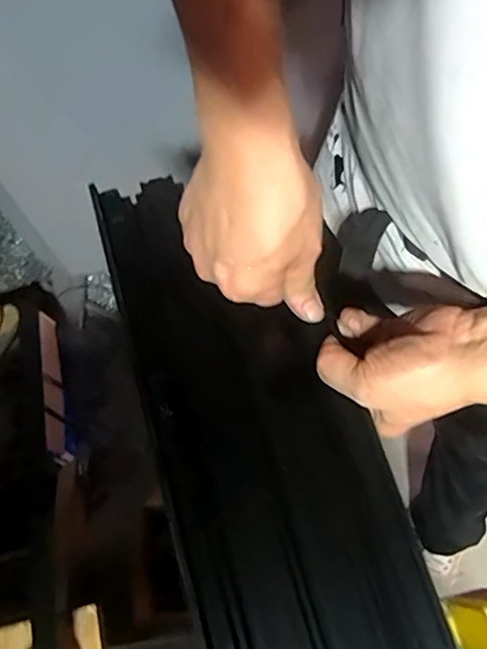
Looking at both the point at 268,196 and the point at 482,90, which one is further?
the point at 268,196

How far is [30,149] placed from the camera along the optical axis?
3.059 feet

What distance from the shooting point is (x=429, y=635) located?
1.011ft

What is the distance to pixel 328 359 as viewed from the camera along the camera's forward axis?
37.1cm

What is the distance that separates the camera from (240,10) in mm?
304

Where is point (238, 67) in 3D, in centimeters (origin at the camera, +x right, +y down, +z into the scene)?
(-0.1, -13.5, 31.7)

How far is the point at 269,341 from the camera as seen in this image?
17.52 inches

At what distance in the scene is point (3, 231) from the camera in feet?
5.619

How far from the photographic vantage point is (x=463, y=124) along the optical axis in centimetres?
27.2

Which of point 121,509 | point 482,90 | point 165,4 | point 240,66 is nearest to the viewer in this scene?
point 482,90

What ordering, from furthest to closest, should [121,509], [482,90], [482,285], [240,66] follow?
1. [121,509]
2. [482,285]
3. [240,66]
4. [482,90]

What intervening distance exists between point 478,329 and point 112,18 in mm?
812

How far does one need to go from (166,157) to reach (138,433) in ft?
2.147

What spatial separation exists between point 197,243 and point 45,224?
0.764 metres

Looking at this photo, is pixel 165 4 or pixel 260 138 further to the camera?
pixel 165 4

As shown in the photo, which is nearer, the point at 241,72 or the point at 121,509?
the point at 241,72

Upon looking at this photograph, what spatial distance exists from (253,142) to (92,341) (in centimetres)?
120.1

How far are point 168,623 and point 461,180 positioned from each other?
38.82 inches

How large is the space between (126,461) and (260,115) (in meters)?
1.141

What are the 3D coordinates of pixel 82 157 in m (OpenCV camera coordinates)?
(-0.265, -0.272, 1.002)

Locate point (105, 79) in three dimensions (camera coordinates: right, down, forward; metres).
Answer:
(-0.212, -0.379, 0.957)

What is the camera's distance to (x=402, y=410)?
0.348 metres

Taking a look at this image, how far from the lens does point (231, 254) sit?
35.6cm
